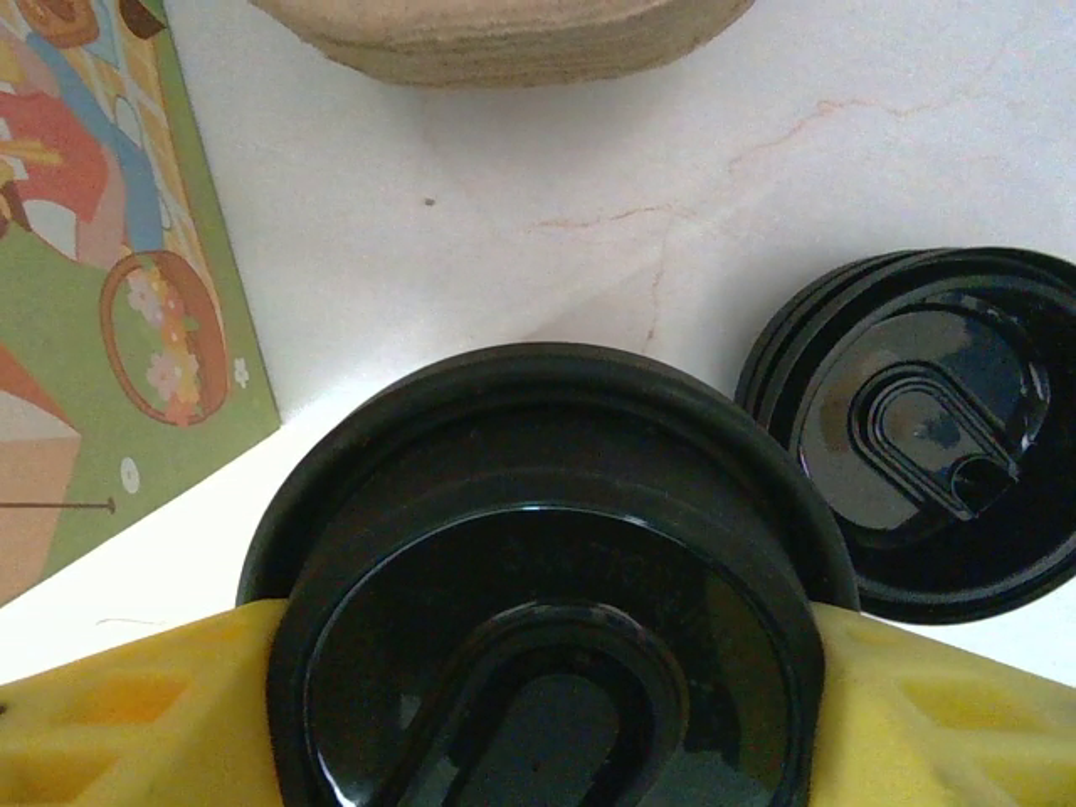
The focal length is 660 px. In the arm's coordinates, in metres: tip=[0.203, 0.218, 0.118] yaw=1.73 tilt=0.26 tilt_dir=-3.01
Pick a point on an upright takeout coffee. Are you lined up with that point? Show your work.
Upright takeout coffee: pixel (547, 505)
Spot straight below the gripper: (544, 639)
Offset right in the picture ≈ -0.001 m
Offset up in the picture ≈ 0.027 m
Picture right, in the arm's axes = (cos(yaw), sin(yaw)) = (cos(1.73), sin(1.73)) = (-0.159, 0.987)
Picture up, in the arm's axes = (-sin(yaw), cos(yaw)) = (-0.987, -0.159)
Move = offset right · picture right + offset up · picture up = -0.001 · (-0.159, 0.987) + 0.027 · (-0.987, -0.159) = (-0.026, -0.005) m
Target = tip + move = (0.203, 0.218) + (-0.026, -0.005) = (0.177, 0.213) m
Distance to move = √((-0.026)² + (-0.005)²) = 0.026 m
Lined up (within 0.02 m)? 0.026 ≥ 0.02, so no
